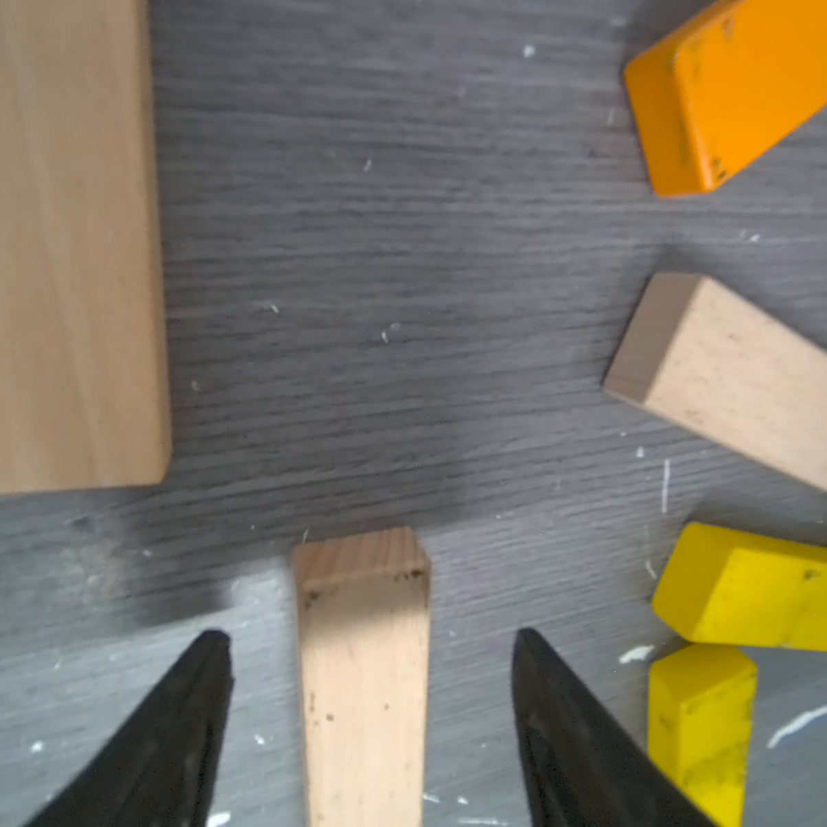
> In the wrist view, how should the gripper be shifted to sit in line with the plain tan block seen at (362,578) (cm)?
0.1 cm right; 1.6 cm up
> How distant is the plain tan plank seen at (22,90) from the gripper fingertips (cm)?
10.4 cm
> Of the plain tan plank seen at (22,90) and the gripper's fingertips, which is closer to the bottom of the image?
the gripper's fingertips
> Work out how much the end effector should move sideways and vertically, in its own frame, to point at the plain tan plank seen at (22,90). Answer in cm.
4.4 cm left; 9.4 cm up
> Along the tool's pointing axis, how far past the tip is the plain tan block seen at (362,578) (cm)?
0.5 cm
